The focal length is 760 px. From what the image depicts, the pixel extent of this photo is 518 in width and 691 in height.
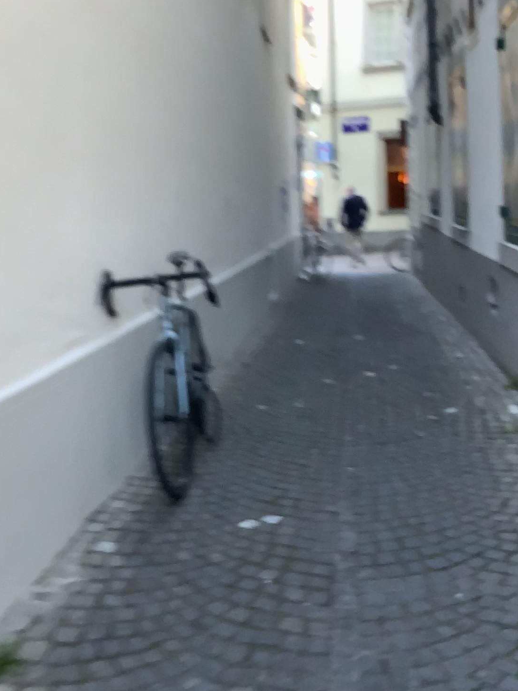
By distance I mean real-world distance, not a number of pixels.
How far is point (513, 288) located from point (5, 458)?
135 inches

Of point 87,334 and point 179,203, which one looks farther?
point 179,203

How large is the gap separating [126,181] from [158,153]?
664 millimetres

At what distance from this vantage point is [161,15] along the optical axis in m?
4.45

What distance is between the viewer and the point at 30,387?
2605mm

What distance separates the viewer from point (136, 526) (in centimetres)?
305

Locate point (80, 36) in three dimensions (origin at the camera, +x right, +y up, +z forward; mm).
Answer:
(-757, 1308, 3149)

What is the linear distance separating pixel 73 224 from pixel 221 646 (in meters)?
1.75

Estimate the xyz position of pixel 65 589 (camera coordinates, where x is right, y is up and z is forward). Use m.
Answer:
(-0.64, -0.80, 2.53)

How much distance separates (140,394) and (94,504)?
700 millimetres

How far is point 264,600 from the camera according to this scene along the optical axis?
251 cm

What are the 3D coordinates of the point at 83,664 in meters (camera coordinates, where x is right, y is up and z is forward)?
(-0.49, -0.89, 2.15)

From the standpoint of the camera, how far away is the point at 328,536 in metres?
2.98

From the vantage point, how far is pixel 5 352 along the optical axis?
248cm

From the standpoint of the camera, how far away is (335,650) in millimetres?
2233

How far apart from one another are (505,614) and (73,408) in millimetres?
1701

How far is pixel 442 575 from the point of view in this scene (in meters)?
2.62

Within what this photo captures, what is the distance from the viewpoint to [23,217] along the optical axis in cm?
263

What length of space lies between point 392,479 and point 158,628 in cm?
153
